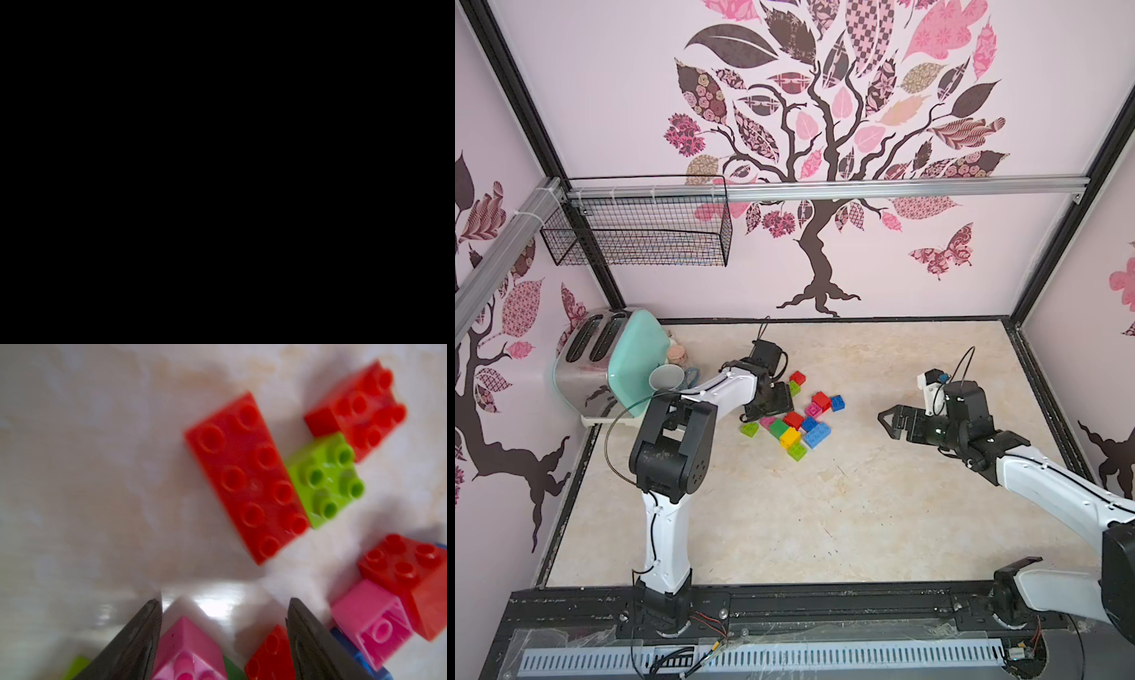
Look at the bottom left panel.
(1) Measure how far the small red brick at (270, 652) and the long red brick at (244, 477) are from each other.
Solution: My estimate is 3.9 in.
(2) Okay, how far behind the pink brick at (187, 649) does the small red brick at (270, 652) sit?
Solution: Depth difference is 1.1 in.
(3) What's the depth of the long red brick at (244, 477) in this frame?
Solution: The camera is 2.9 in from the long red brick at (244, 477).
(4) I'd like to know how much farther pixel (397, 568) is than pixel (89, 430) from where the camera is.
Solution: Depth difference is 1.3 in.
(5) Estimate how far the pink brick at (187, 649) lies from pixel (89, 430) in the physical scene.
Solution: Looks like 3.9 in.
